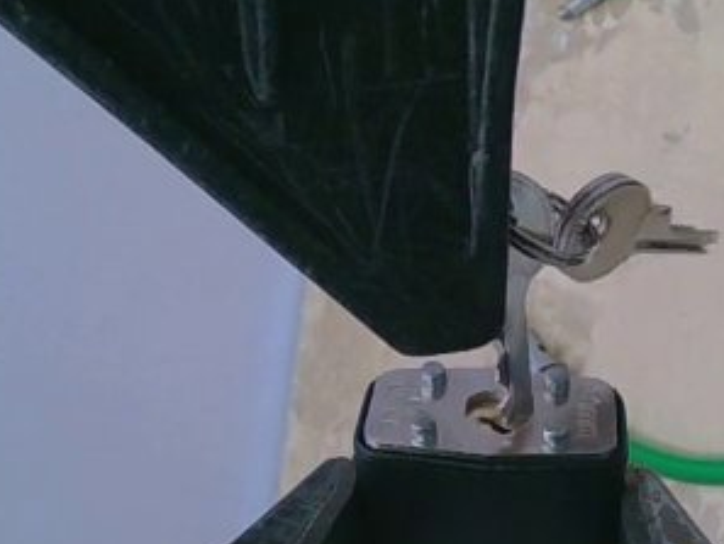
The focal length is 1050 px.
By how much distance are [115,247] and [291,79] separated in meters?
0.673

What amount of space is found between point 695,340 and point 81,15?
43.9 cm

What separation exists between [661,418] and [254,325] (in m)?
0.390

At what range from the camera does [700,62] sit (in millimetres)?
503

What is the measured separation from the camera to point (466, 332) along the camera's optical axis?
114 millimetres

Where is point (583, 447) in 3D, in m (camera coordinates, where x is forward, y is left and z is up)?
(0.121, -0.026, -0.021)

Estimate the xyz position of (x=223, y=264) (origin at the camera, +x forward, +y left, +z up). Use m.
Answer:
(0.799, 0.097, 0.004)

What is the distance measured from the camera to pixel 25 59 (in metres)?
0.710

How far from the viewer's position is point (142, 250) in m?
0.764

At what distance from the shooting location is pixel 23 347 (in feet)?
2.387

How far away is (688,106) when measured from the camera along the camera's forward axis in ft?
1.661

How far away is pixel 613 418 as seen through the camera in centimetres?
12.5

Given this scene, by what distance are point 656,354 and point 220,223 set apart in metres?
0.385

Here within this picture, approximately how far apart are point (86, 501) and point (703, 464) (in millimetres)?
458

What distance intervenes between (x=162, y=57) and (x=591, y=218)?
5.1cm

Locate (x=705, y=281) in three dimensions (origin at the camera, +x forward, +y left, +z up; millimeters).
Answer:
(487, -166, -5)

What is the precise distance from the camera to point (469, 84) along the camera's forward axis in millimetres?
103

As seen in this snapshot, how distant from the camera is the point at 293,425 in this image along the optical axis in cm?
78.9
